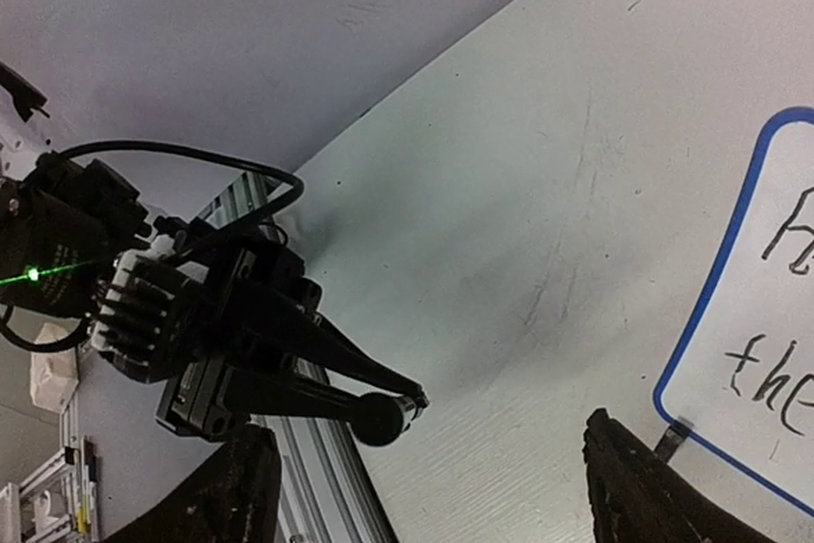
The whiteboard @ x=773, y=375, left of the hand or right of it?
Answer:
right
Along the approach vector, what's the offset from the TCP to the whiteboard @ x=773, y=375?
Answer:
around 7.3 centimetres
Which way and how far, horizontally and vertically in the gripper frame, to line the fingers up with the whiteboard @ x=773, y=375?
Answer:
right: 17.6 centimetres / down: 7.4 centimetres
